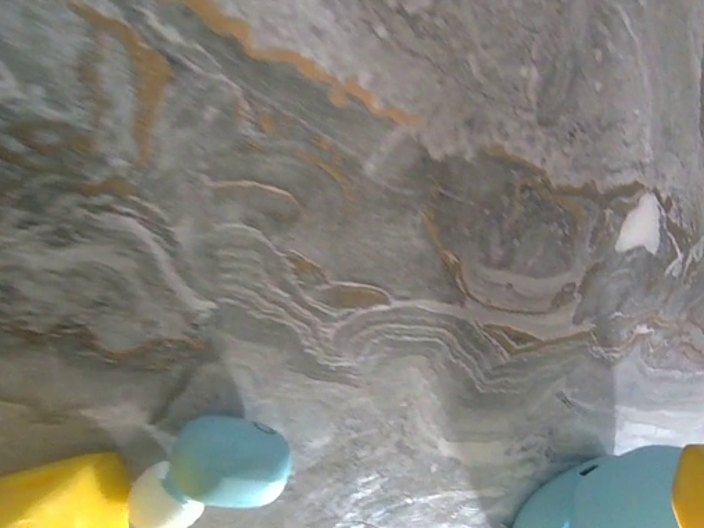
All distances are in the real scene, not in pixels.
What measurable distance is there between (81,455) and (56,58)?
2.43 inches

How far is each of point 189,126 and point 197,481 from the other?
0.057 meters

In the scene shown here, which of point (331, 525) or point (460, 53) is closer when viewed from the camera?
point (460, 53)

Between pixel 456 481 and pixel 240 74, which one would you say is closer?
pixel 240 74

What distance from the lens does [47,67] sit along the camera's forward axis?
75mm

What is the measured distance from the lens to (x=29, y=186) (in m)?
0.078

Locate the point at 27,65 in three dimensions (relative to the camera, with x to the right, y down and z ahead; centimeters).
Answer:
(-4.2, -2.6, 7.4)

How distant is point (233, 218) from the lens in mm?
93

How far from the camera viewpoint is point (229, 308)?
97mm

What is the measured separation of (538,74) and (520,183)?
0.078ft

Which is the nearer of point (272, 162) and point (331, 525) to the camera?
point (272, 162)

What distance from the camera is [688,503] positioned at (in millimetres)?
85

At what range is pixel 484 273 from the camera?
0.125 meters

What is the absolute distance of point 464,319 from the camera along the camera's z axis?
4.98 inches

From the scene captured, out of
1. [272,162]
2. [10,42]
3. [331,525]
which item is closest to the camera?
[10,42]

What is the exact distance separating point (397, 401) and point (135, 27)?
0.089 meters

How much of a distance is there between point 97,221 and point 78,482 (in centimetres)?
3.9

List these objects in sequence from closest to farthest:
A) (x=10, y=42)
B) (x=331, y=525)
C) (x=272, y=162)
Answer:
(x=10, y=42) → (x=272, y=162) → (x=331, y=525)

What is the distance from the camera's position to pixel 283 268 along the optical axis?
0.100 meters

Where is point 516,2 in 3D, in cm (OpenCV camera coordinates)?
(3.3, -5.2, 10.7)

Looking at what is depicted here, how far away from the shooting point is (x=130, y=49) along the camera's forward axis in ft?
0.257

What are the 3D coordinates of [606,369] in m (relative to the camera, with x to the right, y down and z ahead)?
(0.080, 0.033, 0.164)

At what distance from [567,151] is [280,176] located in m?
0.072
